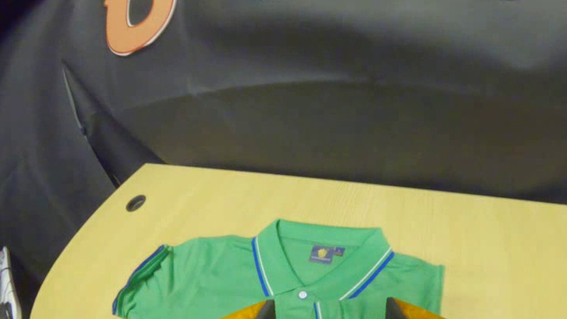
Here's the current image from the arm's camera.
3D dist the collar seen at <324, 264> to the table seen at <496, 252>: 23.7 centimetres
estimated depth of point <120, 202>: 51.8 centimetres
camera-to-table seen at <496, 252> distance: 22.0 centimetres
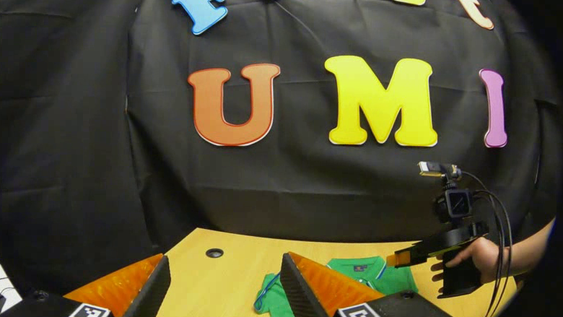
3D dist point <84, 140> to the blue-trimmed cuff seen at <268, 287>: 71.4 centimetres
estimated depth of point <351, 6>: 63.1 centimetres
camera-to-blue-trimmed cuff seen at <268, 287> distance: 44.1 centimetres
